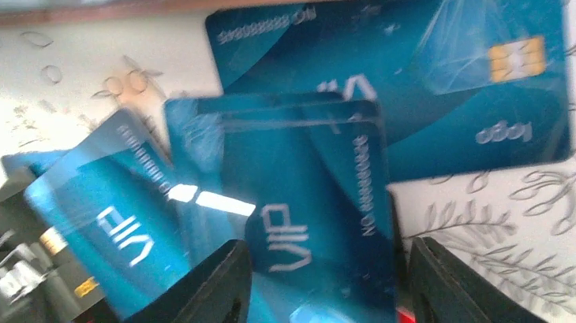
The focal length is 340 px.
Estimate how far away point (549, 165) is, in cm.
8.2
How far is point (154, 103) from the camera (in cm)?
10.2
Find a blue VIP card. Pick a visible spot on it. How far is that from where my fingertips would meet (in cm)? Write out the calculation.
Where the fingertips would meet: pixel (334, 257), depth ≈ 9.5 cm
Blue VIP card: pixel (443, 49), depth ≈ 8.0 cm
Forward = object depth - fingertip depth = 8.0 - 9.5 = -1.5 cm
Right of the fingertips ≈ 2.5 cm
Down from the fingertips ≈ -5.5 cm
Distance = sqrt(forward^2 + right^2 + down^2) = sqrt((-1.5)^2 + 2.5^2 + (-5.5)^2) = 6.2 cm
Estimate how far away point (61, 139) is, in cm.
11.4
